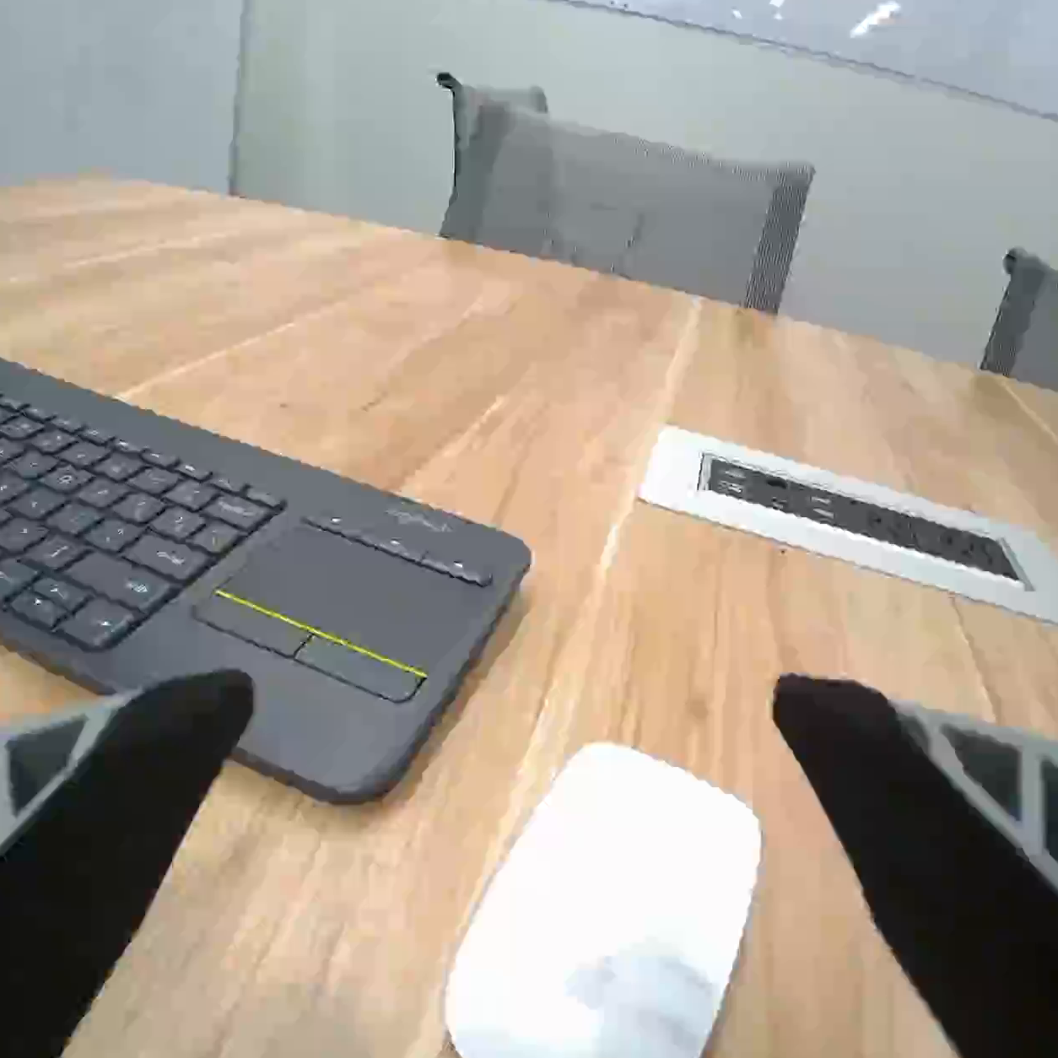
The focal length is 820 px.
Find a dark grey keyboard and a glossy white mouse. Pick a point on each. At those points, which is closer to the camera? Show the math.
Dark grey keyboard: at (99, 524), depth ≈ 28.1 cm
Glossy white mouse: at (608, 931), depth ≈ 17.7 cm
Depths: 17.7 < 28.1
Answer: glossy white mouse
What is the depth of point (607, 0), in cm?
247.3
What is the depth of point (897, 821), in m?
0.082
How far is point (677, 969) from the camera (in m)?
0.170
